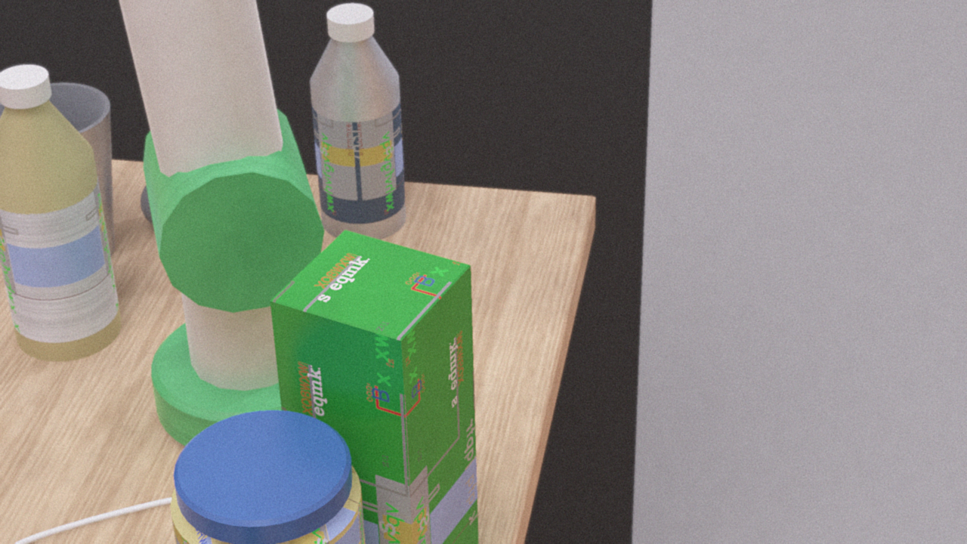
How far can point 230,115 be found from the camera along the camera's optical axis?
0.94 meters

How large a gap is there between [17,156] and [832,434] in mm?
1575

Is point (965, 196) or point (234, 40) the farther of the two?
point (965, 196)

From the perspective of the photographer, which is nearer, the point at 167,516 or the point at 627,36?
the point at 167,516

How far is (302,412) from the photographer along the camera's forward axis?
33.62 inches

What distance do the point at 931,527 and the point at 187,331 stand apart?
56.95 inches

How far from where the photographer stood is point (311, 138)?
165.7 centimetres

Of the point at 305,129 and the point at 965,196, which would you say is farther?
the point at 965,196

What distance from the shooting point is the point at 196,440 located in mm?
822

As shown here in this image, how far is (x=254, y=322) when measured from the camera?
1018 mm

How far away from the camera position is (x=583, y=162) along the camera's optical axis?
1.62 meters

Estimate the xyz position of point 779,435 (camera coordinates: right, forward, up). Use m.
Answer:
(0.398, 2.412, -0.220)

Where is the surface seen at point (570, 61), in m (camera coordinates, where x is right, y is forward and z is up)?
(0.076, 1.566, 0.184)

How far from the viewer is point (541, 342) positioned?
3.720ft

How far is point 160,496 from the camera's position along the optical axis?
3.346ft

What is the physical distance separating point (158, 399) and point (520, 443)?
0.704 ft
